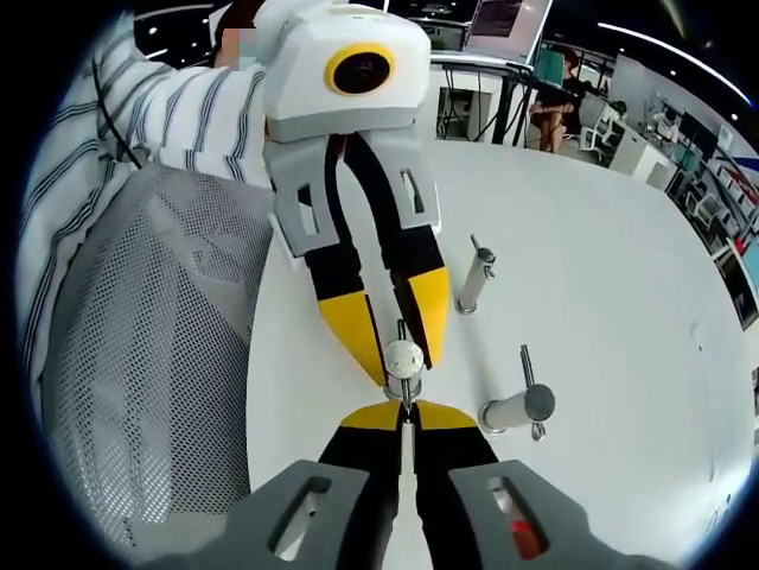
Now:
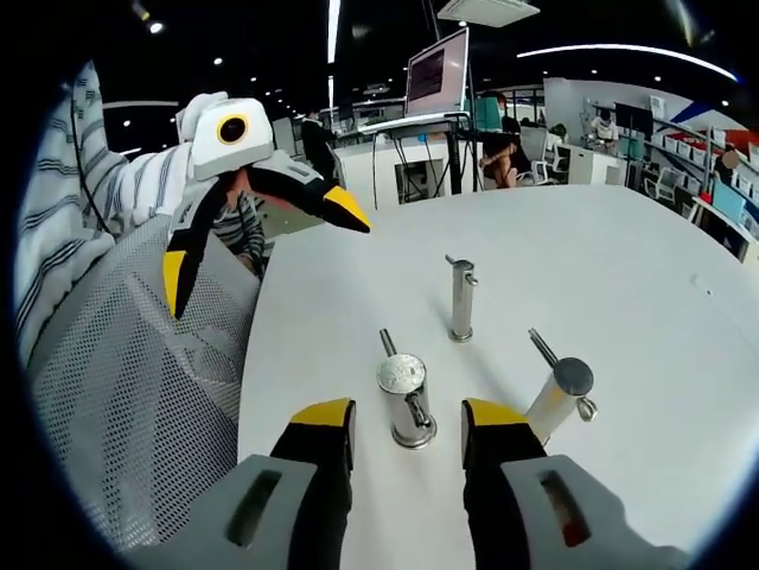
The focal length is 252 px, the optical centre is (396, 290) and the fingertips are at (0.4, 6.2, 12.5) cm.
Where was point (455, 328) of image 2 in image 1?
[462, 299]
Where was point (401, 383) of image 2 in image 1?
[402, 368]
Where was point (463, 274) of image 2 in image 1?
[482, 264]
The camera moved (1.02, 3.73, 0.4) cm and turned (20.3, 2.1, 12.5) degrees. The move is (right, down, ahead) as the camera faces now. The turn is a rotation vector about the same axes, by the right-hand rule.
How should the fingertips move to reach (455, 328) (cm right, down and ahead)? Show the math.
Same point in image 1: (462, 299)
Lens distortion: small
With the camera's turn undone = (462, 299) rotated by (-20.3, -2.1, -12.5) degrees = (467, 377)
Disparity in y = 377 − 328 = 49 px
Pixels from centre = 377 − 290 = 87 px
Depth = (focal length × move down − pixels from centre × move ahead) ÷ disparity = (252 × 3.73 − 87 × 0.4) ÷ 49 = (939.96 − 34.8) ÷ 49 = 905.16 ÷ 49 = 18.5 cm
Right of the camera ≈ 4.5 cm
Down from the camera ≈ 2.8 cm
Offset = (right, down, depth) − fingertips = (4.5, 2.8, 18.5) − (0.4, 6.2, 12.5) = (4.1, -3.4, 6.0) cm
Is that point where the fingertips would close? no
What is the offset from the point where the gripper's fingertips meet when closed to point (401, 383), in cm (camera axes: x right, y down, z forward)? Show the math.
Same point in image 1: (402, 368)
Lens distortion: small
With the camera's turn undone = (402, 368) rotated by (-20.3, -2.1, -12.5) degrees = (424, 479)
Disparity in y = 479 − 383 = 96 px
Pixels from centre = 479 − 290 = 189 px
Depth = (focal length × move down − pixels from centre × move ahead) ÷ disparity = (252 × 3.73 − 189 × 0.4) ÷ 96 = (939.96 − 75.6) ÷ 96 = 864.36 ÷ 96 = 9.0 cm
Right of the camera ≈ 0.2 cm
Down from the camera ≈ 3.5 cm
Offset = (right, down, depth) − fingertips = (0.2, 3.5, 9.0) − (0.4, 6.2, 12.5) = (-0.2, -2.7, -3.5) cm
Is that point where the fingertips would close? no
